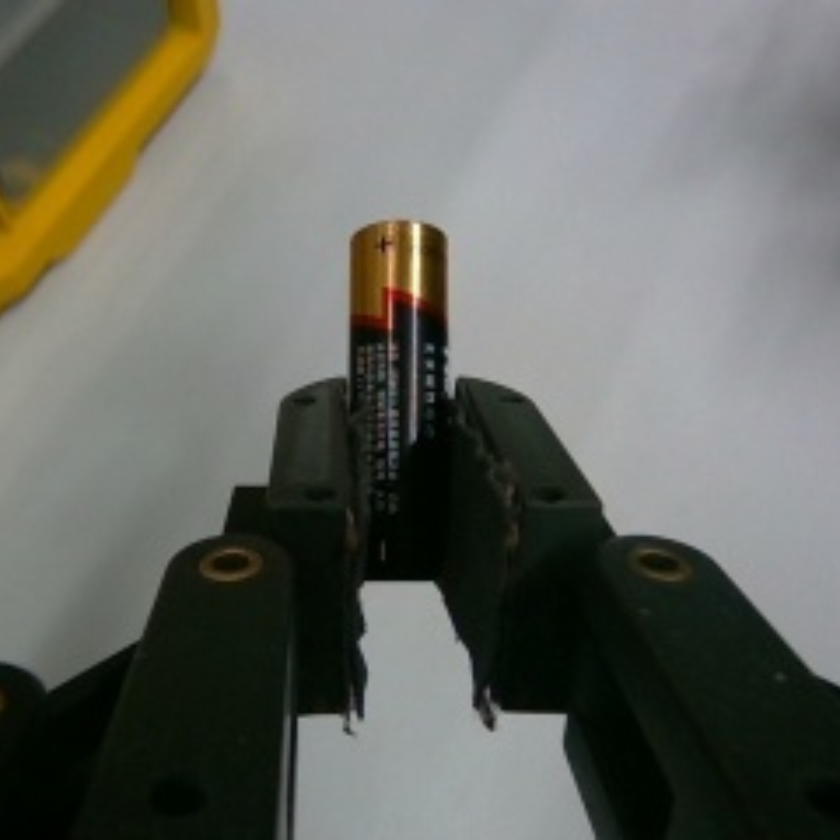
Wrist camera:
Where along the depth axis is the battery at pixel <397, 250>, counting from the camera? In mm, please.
92

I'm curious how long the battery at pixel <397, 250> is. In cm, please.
3.5

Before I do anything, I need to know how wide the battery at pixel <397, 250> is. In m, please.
0.012

